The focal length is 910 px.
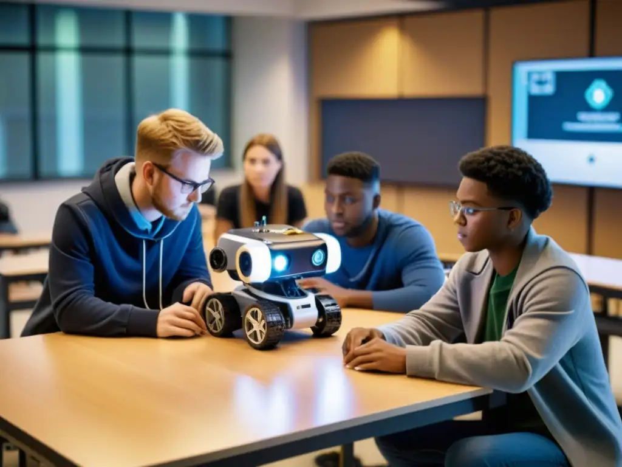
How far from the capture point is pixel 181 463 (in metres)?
1.65

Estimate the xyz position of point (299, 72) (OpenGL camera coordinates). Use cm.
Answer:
(-11, 161, -910)

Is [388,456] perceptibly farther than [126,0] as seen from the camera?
No

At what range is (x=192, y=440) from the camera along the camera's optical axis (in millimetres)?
1745

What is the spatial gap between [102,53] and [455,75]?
11.8ft

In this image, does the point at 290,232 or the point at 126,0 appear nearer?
the point at 290,232

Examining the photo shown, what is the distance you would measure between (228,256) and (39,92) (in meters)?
6.74

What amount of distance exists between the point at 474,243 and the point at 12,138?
23.9 feet

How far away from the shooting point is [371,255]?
3.14 m

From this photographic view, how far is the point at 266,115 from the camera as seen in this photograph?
9.36 meters

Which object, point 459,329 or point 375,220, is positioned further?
point 375,220

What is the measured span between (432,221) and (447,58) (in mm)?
1392

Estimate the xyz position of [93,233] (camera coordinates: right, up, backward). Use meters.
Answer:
(-0.61, 0.00, -2.57)

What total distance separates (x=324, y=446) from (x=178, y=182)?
1.01 m

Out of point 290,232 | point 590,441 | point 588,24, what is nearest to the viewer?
point 590,441

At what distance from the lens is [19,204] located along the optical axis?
832 centimetres

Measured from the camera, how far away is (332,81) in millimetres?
8820

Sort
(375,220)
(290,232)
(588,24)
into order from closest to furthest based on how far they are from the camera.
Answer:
(290,232) → (375,220) → (588,24)

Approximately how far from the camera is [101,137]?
9336 millimetres

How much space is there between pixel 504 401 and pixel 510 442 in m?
0.10

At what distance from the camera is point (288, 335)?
2.58 meters

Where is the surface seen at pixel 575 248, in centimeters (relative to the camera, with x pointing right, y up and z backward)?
(198, -11, -681)

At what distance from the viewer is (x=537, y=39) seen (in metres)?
6.97
